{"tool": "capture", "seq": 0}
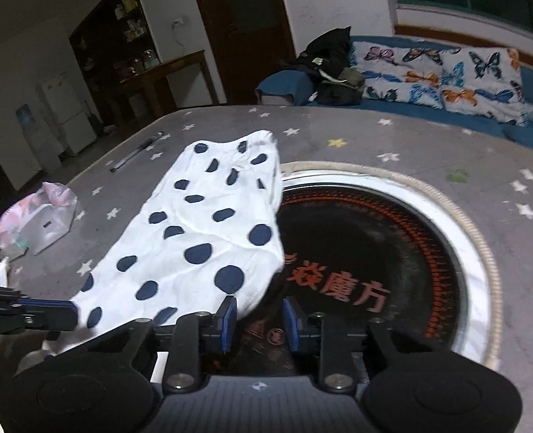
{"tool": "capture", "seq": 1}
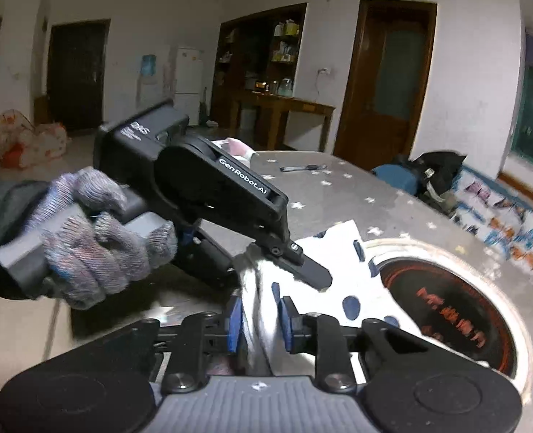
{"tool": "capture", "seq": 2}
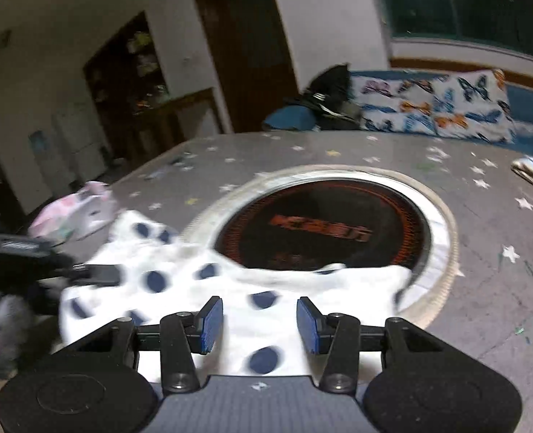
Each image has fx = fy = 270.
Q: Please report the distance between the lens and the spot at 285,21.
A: about 71.5 inches
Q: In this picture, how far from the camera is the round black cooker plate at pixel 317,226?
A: about 11.9 inches
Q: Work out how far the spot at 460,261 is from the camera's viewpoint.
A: about 7.9 inches
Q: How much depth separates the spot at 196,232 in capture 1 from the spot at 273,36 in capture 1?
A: about 115.4 inches
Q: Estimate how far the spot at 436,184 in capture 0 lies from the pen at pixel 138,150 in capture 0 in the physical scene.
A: about 20.3 inches
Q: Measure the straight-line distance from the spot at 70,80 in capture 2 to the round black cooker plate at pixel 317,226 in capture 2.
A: about 208.6 inches
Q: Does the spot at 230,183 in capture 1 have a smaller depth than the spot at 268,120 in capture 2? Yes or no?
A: yes
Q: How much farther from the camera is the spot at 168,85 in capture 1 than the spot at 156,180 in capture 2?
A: 135.8 inches
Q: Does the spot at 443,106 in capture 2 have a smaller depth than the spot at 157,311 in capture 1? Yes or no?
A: no
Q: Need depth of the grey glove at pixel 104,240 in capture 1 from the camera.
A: about 5.1 inches
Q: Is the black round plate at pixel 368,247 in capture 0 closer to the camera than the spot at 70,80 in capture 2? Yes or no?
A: yes
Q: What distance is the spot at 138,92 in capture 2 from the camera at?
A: about 128.6 inches
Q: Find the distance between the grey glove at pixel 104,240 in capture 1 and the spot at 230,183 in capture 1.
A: about 3.1 inches
